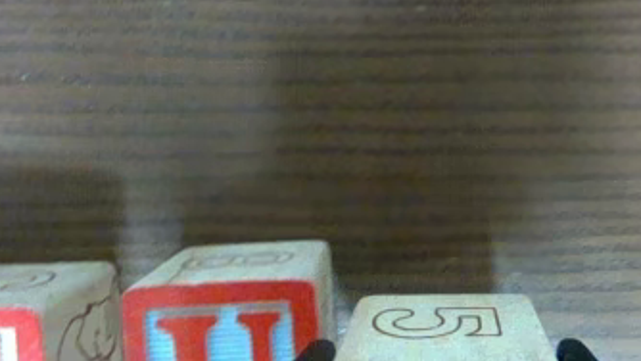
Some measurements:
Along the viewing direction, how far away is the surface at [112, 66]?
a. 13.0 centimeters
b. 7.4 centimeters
a

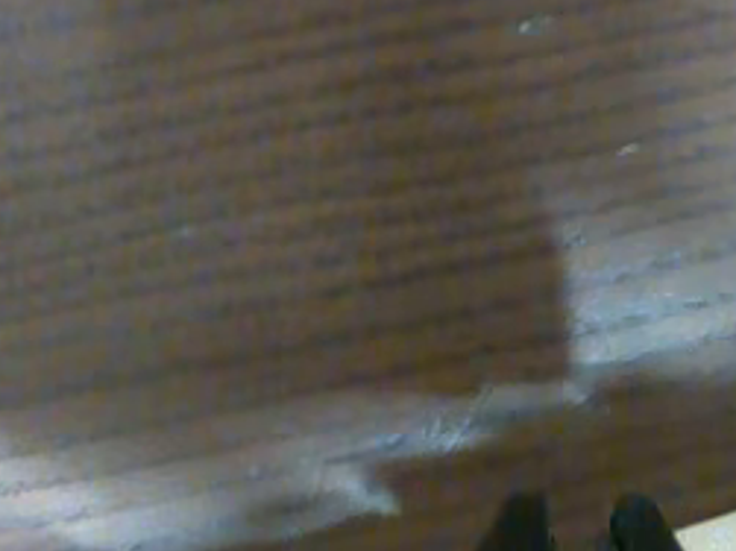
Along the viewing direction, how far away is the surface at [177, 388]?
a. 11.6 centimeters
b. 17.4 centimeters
a

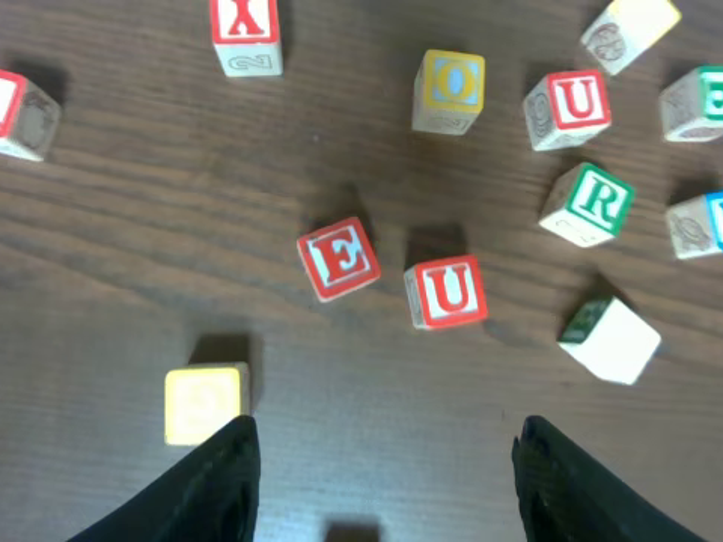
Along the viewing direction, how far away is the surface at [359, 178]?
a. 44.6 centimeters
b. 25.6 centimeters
b

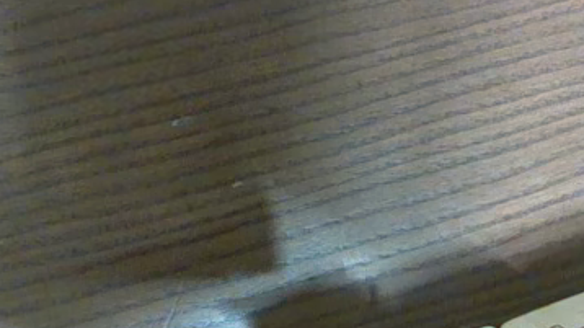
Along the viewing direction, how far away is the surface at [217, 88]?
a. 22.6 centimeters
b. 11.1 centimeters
b

